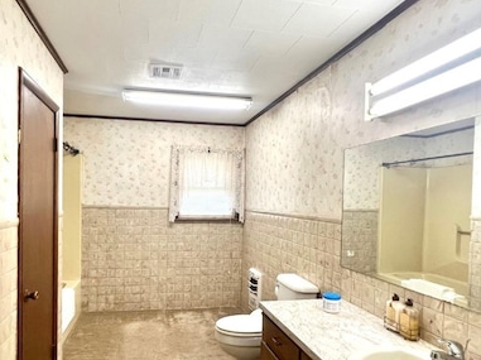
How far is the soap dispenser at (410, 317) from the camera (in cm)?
143.3
